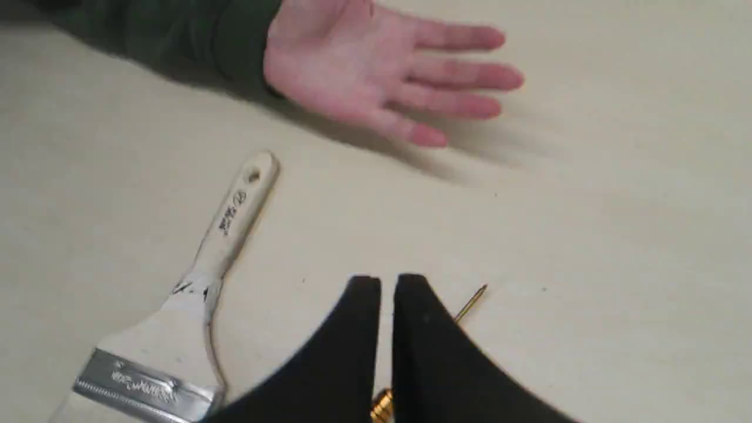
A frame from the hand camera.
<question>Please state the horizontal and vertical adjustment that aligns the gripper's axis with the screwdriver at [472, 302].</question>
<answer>The gripper should go 2.1 in to the right and 4.1 in down.</answer>
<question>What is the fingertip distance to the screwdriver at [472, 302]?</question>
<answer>I estimate 8.0 in.</answer>
